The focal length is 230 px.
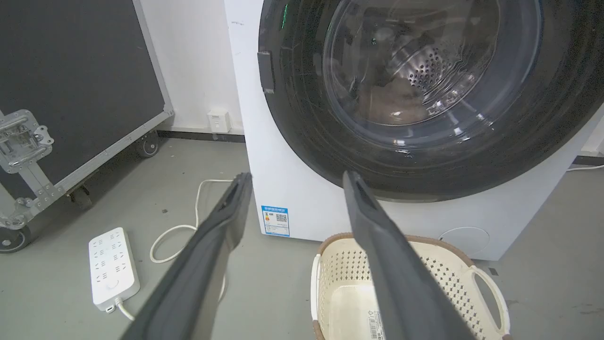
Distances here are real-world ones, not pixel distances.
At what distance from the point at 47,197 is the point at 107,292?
337 millimetres

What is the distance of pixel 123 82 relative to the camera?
838 mm

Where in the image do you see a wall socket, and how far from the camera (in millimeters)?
(217,121), 1098 millimeters

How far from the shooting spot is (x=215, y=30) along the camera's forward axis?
89.1 cm

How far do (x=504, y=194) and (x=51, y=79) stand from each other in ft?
3.754

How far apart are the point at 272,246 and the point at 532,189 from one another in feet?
1.974

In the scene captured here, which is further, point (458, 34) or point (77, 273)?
point (77, 273)

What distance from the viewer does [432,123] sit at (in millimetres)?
433

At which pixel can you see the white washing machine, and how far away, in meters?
[302, 221], 0.586 meters

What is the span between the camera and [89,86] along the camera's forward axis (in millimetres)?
710

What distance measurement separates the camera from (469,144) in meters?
0.380

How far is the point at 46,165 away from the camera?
604mm

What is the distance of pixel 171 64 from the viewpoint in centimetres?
100.0

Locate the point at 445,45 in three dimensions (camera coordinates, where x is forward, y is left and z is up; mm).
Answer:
(361, -232, 191)

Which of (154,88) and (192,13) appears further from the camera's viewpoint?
(154,88)

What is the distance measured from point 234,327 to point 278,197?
0.953 ft

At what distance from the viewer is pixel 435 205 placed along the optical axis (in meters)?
0.486

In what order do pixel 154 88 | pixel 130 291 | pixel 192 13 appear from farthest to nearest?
pixel 154 88 → pixel 192 13 → pixel 130 291

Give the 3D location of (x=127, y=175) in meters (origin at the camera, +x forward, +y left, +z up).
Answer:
(0.966, 0.742, -0.049)
